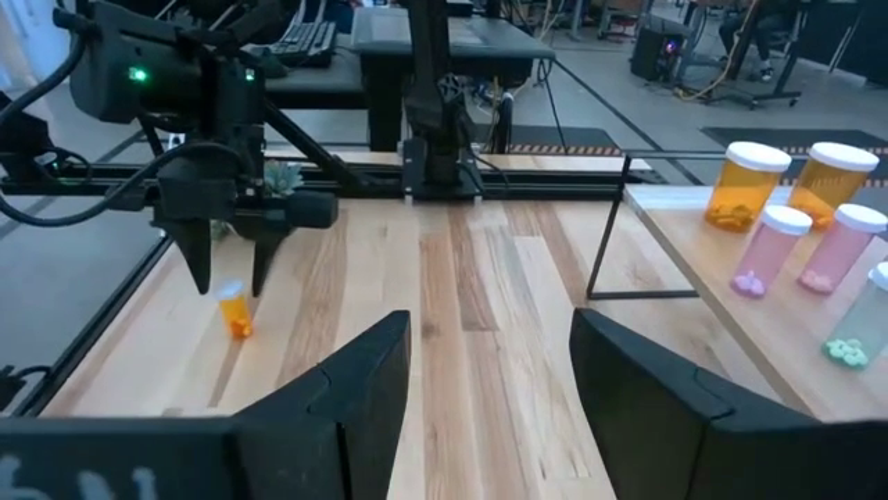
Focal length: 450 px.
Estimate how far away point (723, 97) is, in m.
4.19
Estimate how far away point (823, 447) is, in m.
0.04
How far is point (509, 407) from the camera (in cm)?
40.3
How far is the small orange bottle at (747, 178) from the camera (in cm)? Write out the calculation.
Real size: about 7.3 cm
Edges: (723, 228), (764, 146)
Size in the image = sqrt((764 - 723)^2 + (228 - 146)^2) = 92 px
Distance from the camera = focal length * real size / size in the image = 450 * 7.3 / 92 = 35.7 cm
